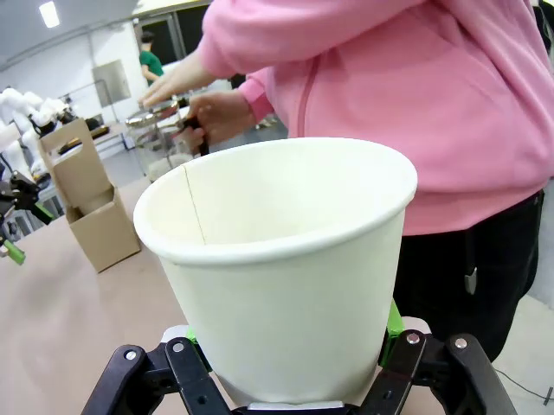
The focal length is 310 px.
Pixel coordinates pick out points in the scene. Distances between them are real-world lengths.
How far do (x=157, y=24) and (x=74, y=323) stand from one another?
20.532 ft

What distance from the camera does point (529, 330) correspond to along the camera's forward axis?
0.951 m

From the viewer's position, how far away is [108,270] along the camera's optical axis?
17.20 inches

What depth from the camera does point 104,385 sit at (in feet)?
0.248

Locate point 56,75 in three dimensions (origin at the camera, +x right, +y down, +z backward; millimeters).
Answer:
(-3974, -2496, -4275)

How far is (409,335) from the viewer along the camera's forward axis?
95mm

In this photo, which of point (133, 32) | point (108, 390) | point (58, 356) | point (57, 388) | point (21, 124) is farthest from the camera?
point (133, 32)

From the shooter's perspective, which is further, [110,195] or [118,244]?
[110,195]

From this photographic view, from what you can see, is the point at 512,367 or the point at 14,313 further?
the point at 512,367

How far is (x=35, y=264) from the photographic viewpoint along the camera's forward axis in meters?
0.502

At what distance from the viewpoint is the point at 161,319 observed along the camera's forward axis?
32.5cm

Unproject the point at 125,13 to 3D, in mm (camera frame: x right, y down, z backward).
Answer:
(-2735, -3628, -4391)

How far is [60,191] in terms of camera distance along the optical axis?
16.22 inches

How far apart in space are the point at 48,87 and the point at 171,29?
259.2cm

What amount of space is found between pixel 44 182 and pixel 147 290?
203.0cm

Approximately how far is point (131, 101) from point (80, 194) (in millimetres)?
5807

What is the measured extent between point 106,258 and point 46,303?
0.429ft

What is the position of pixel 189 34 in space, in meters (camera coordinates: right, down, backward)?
(-1.722, -3.514, -5.285)

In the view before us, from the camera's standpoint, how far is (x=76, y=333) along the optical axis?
1.054 feet

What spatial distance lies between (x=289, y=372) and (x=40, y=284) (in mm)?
558

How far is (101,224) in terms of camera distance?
1.366 ft

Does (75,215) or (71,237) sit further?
(71,237)

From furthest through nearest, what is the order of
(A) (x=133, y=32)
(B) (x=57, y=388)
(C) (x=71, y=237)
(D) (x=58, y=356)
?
(A) (x=133, y=32), (C) (x=71, y=237), (D) (x=58, y=356), (B) (x=57, y=388)
